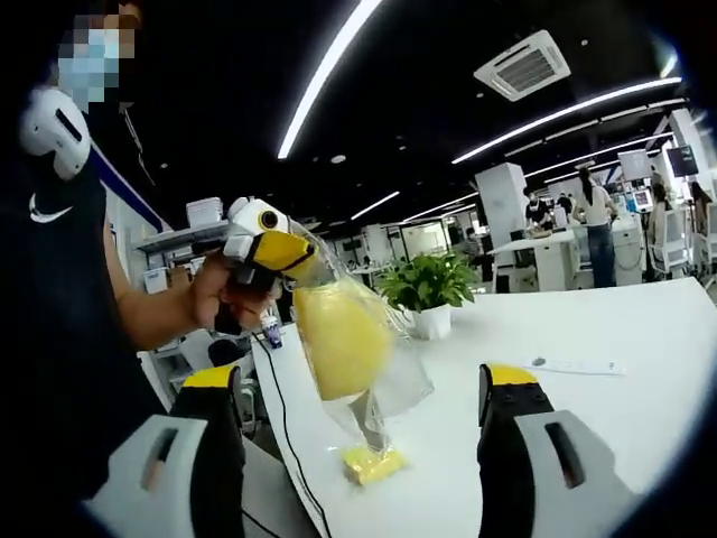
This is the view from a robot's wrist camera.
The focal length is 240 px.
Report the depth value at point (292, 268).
Somewhere near 163 mm.

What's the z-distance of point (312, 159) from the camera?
Estimated at 3381 mm.

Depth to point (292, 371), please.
It's 849 mm away.

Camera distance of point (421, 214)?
Its depth is about 6022 mm.

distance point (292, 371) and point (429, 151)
Best guess: 4090 mm.

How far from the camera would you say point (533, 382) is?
I'd estimate 71 mm.

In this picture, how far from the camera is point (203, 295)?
Close to 232 mm.

